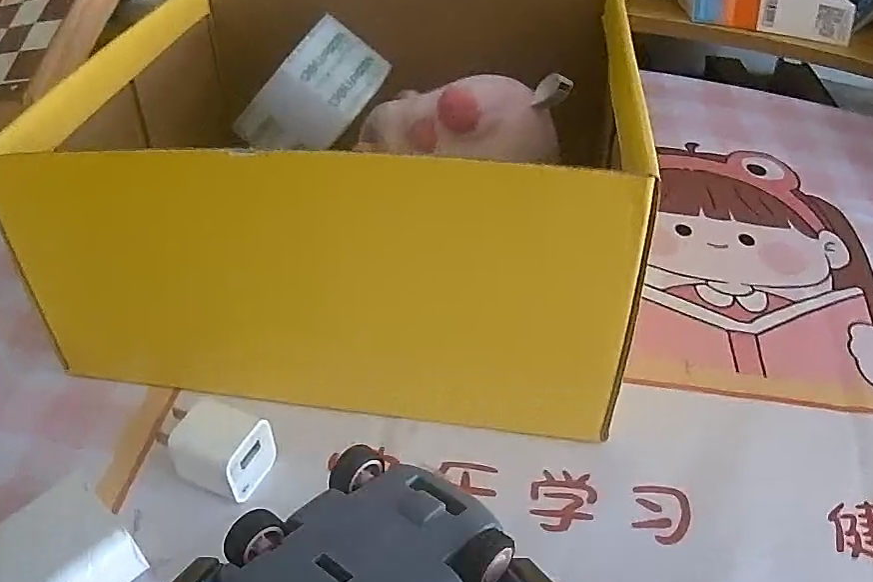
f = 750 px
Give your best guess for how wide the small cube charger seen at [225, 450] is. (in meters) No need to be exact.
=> It's about 0.04 m across.
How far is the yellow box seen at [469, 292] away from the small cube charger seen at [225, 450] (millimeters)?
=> Roughly 102 mm.
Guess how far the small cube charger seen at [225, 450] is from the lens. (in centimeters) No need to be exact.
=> Roughly 26 cm.
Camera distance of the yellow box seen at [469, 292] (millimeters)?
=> I'd estimate 240 mm.
